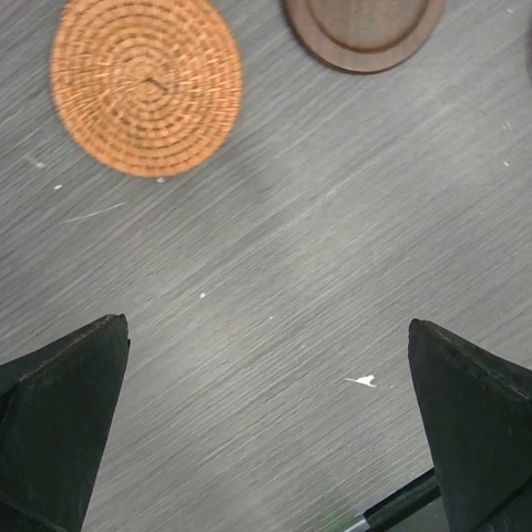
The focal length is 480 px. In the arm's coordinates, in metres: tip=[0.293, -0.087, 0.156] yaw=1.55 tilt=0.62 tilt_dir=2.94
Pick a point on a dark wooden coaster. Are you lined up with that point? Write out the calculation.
Dark wooden coaster: at (364, 33)
Where the gripper would land if lowered vertically: (239, 236)
Gap right in the image: about 0.068 m
Gap up in the image: about 0.111 m
Image right, in the arm's axes = (cos(yaw), sin(yaw)) = (cos(1.55), sin(1.55)) = (0.021, 1.000)
Image up, in the arm's axes = (-sin(yaw), cos(yaw)) = (-1.000, 0.021)
Move = gap right * image right + gap up * image up = 0.068 * (0.021, 1.000) + 0.111 * (-1.000, 0.021) = (-0.110, 0.070) m
New position = tip + move = (0.293, -0.087) + (-0.110, 0.070) = (0.183, -0.017) m
Length of the move = sqrt((-0.110)^2 + 0.070^2) = 0.130 m
Lined up (within 0.02 m)? 0.130 >= 0.02, so no
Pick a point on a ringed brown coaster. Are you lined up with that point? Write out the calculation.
Ringed brown coaster: at (145, 69)
Where the gripper would land if lowered vertically: (239, 236)
Gap right in the image: about -0.048 m
Gap up in the image: about 0.091 m
Image right, in the arm's axes = (cos(yaw), sin(yaw)) = (cos(1.55), sin(1.55)) = (0.021, 1.000)
Image up, in the arm's axes = (-sin(yaw), cos(yaw)) = (-1.000, 0.021)
Move = gap right * image right + gap up * image up = -0.048 * (0.021, 1.000) + 0.091 * (-1.000, 0.021) = (-0.092, -0.046) m
New position = tip + move = (0.293, -0.087) + (-0.092, -0.046) = (0.201, -0.133) m
Length of the move = sqrt((-0.092)^2 + (-0.046)^2) = 0.103 m
Lined up (within 0.02 m)? 0.103 >= 0.02, so no
